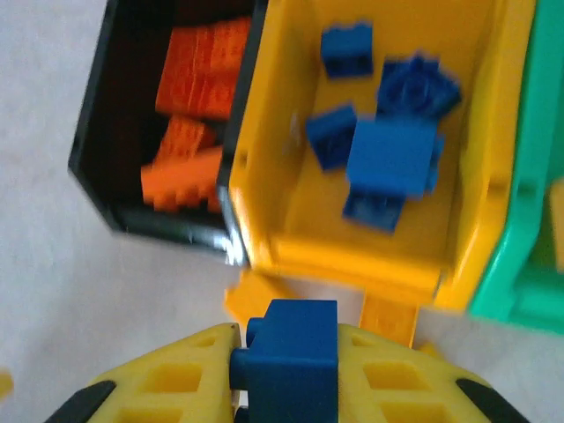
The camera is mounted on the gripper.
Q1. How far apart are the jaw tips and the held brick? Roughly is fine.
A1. Distance is 2 cm.

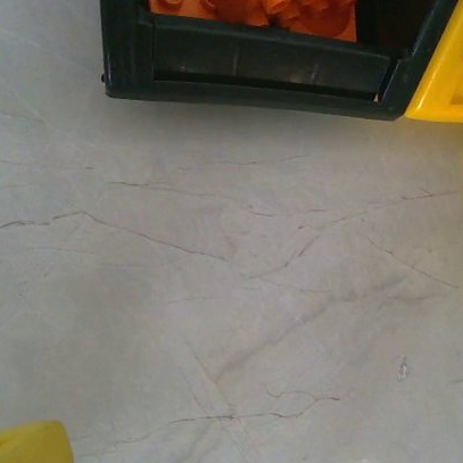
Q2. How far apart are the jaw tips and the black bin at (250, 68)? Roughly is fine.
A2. Distance is 13 cm.

